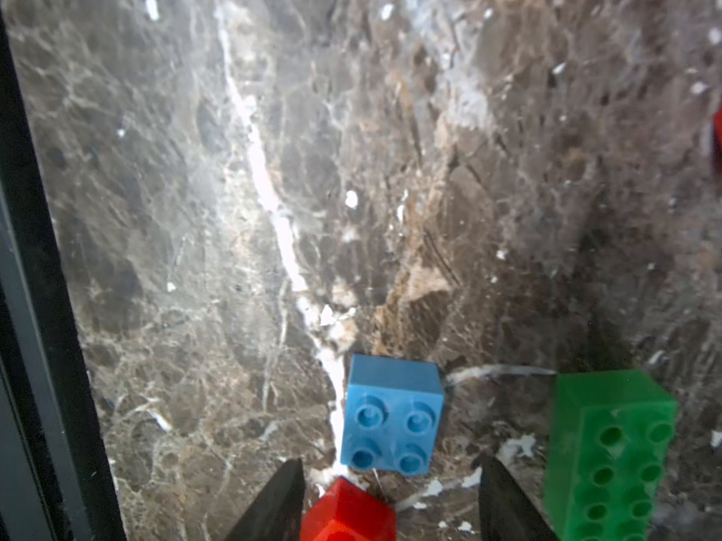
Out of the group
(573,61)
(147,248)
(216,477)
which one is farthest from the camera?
(216,477)

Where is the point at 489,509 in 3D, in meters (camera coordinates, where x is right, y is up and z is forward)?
(0.031, -0.054, 0.077)

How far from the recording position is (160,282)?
12.4 cm

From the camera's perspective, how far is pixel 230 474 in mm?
148

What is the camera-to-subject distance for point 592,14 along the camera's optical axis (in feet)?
0.30

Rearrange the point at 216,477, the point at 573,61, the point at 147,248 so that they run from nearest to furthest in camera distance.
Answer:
the point at 573,61 < the point at 147,248 < the point at 216,477

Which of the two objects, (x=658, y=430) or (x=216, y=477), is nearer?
(x=658, y=430)

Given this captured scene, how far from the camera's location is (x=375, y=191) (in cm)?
10.9

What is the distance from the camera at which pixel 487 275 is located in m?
0.12

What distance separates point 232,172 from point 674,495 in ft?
0.72

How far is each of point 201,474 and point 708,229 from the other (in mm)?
213

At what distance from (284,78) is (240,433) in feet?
0.41

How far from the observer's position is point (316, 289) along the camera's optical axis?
0.12m

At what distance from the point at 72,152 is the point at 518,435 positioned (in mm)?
184

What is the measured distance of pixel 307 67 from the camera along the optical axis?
0.331 feet

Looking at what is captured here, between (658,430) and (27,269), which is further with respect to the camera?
(27,269)

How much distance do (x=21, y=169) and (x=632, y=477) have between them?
0.23m

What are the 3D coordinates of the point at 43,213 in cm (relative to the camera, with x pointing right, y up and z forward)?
(-10.5, 1.7, 12.0)

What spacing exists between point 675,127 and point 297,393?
15.3 centimetres

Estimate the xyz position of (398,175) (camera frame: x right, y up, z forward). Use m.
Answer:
(0.012, 0.028, 0.108)

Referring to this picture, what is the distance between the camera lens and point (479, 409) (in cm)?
13.1

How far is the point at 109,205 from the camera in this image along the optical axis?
117 mm
